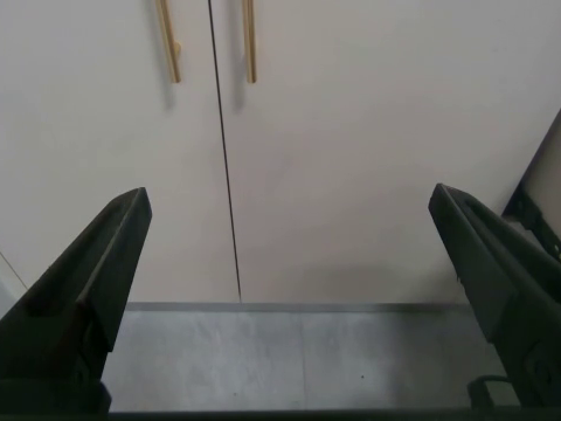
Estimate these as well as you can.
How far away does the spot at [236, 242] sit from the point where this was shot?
61.9 cm
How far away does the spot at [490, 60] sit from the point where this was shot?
42.9 cm
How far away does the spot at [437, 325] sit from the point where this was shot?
83.6 cm
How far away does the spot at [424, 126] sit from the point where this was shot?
48.3 cm
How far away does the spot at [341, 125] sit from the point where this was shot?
47.7 cm
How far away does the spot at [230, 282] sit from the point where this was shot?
69.2 cm
